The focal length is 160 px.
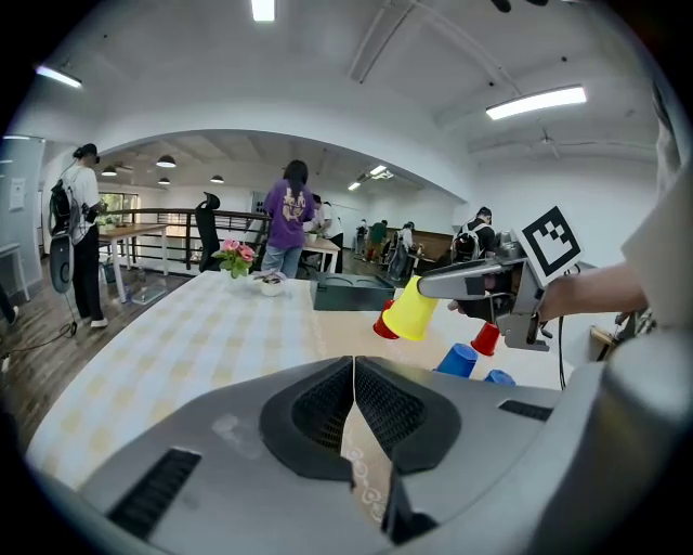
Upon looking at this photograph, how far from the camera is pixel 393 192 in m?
4.822

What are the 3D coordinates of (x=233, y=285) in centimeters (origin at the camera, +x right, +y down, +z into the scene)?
(-32.0, 2.2, 39.8)

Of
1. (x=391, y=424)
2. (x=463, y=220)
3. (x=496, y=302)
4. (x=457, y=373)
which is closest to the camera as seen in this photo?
(x=391, y=424)

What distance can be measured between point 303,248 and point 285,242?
1.059 feet

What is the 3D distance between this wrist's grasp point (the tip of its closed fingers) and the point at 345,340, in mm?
231

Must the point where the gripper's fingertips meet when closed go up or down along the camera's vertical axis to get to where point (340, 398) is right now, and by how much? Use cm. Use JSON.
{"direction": "down", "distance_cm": 1.9}

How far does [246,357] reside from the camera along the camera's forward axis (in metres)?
0.225

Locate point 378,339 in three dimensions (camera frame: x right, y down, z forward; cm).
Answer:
(6.6, 13.9, 35.0)

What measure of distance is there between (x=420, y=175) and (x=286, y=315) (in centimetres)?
279.3

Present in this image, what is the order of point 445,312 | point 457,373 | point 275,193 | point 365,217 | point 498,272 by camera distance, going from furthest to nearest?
point 365,217, point 275,193, point 445,312, point 457,373, point 498,272

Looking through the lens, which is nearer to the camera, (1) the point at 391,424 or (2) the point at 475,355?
(1) the point at 391,424

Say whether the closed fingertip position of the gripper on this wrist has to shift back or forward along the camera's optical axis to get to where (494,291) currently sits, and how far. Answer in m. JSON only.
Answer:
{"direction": "forward", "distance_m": 0.037}

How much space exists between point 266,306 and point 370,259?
464.9 centimetres

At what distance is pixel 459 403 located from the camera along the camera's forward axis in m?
0.044

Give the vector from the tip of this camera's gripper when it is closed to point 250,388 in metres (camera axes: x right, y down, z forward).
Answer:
(-0.051, -0.005, -0.052)

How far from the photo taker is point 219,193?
12.785ft

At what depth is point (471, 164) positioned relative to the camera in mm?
2359

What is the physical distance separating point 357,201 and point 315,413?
18.899 ft

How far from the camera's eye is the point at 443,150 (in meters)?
2.147

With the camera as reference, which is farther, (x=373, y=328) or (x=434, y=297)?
(x=373, y=328)

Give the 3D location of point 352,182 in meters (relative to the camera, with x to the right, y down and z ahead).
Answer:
(0.117, -3.121, 4.913)

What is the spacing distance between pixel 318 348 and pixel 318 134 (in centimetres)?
242.2

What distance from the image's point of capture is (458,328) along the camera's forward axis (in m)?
0.456

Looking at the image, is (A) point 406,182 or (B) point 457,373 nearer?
(B) point 457,373

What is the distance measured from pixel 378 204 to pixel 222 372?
564.9cm

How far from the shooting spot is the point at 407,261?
3764mm

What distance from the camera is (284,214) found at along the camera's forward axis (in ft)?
4.306
